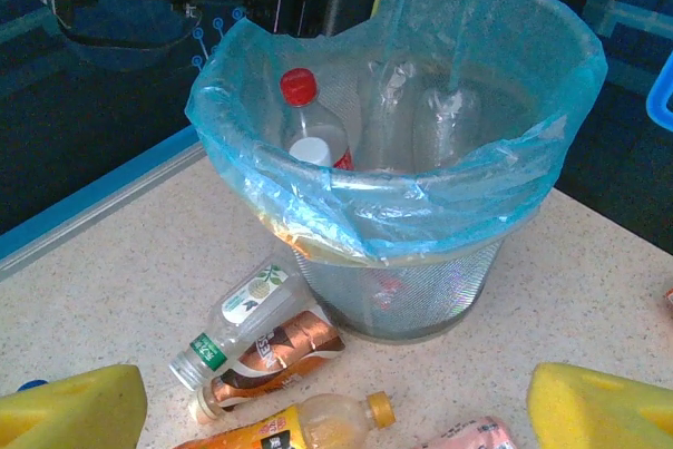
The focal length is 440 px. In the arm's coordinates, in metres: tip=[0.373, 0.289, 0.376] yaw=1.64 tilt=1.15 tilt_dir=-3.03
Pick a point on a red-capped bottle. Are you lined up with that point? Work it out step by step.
Red-capped bottle: at (311, 119)
Going straight down, the gripper lands: below the image
Gap right in the image: about -0.034 m
Gap up in the image: about 0.282 m
Image right, in the arm's axes = (cos(yaw), sin(yaw)) = (cos(1.64), sin(1.64)) = (-0.069, 0.998)
Image up, in the arm's axes = (-sin(yaw), cos(yaw)) = (-0.998, -0.069)
Move = gap right * image right + gap up * image up = -0.034 * (-0.069, 0.998) + 0.282 * (-0.998, -0.069) = (-0.279, -0.053) m
Target = tip + move = (0.373, 0.289) + (-0.279, -0.053) = (0.094, 0.236) m
Length of the move = sqrt((-0.279)^2 + (-0.053)^2) = 0.284 m
Lined up (within 0.02 m)? 0.284 >= 0.02, so no
